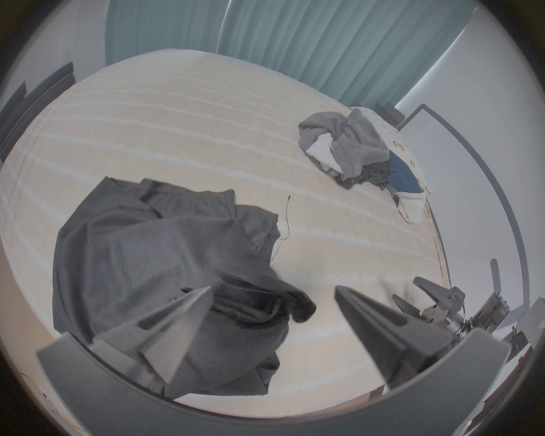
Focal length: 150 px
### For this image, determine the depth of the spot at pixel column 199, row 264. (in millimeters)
137

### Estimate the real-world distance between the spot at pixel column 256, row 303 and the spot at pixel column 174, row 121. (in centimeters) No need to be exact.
36

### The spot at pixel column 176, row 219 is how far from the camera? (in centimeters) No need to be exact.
14

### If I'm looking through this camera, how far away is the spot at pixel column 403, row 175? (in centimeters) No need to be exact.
37

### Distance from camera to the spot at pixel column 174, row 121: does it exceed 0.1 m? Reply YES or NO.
YES.

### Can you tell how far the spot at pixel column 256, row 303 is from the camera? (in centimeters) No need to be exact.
14

